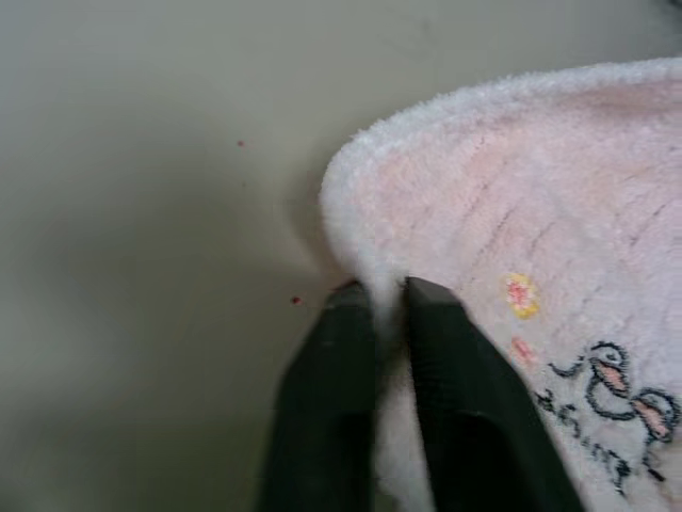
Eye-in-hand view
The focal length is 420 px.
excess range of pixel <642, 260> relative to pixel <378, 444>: 5.7 cm.
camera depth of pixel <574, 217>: 13.0 cm.
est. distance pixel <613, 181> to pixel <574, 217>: 2.3 cm.
